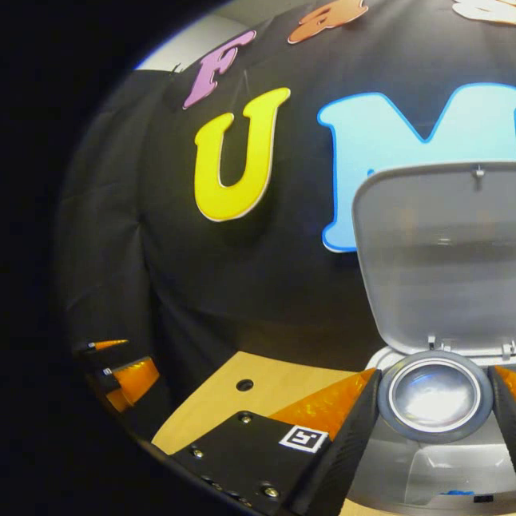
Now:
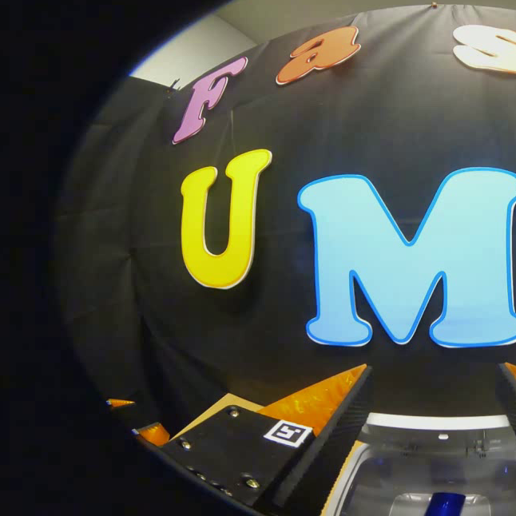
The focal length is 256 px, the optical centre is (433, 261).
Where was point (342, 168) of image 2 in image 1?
[359, 90]
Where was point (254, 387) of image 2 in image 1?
[265, 332]
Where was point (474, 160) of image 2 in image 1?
[479, 80]
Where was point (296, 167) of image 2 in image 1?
[312, 99]
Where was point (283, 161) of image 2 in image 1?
[298, 99]
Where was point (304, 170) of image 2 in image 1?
[321, 99]
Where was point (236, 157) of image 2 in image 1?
[254, 99]
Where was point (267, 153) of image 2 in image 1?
[285, 90]
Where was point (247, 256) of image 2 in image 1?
[263, 179]
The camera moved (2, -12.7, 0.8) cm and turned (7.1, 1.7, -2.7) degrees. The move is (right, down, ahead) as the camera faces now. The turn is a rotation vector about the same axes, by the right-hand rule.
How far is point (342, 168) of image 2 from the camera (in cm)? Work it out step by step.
In image 1: (359, 90)
Lens distortion: too large to triangulate
Estimated depth ≈ 36.0 cm
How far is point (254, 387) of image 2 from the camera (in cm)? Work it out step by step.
In image 1: (265, 332)
Lens distortion: too large to triangulate
Estimated depth ≈ 43.8 cm
